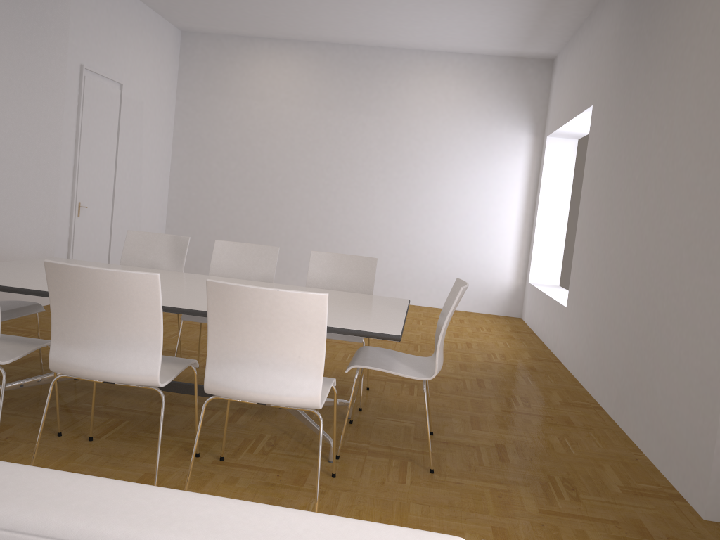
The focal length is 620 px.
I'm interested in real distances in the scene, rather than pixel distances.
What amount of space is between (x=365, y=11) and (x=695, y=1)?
416cm

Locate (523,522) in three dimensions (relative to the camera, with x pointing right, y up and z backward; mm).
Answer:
(697, -1131, -2660)

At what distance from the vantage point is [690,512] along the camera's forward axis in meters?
2.92

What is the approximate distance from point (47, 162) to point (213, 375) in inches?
172

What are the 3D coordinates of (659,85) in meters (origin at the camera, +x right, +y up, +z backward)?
(1.97, 1.13, -4.10)

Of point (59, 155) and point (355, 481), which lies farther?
point (59, 155)

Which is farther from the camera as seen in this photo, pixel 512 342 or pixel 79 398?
pixel 512 342

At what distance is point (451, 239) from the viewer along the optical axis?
28.3 feet

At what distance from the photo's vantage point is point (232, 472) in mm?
2847

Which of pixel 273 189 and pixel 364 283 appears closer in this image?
pixel 364 283

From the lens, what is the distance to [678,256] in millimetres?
3492

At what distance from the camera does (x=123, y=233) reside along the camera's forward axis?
7.83m

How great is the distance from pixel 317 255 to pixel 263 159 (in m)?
4.78

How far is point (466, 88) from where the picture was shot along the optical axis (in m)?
8.47

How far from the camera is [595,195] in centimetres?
540

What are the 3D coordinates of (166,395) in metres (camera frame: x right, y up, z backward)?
(-1.18, -0.85, -3.81)

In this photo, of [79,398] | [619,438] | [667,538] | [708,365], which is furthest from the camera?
[619,438]

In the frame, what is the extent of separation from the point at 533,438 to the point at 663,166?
1.86 metres

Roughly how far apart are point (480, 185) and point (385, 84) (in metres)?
1.91

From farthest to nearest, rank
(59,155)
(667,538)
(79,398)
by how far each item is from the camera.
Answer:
(59,155) → (79,398) → (667,538)

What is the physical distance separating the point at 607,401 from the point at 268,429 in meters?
2.49

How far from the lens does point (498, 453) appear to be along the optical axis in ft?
11.2

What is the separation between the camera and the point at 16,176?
215 inches
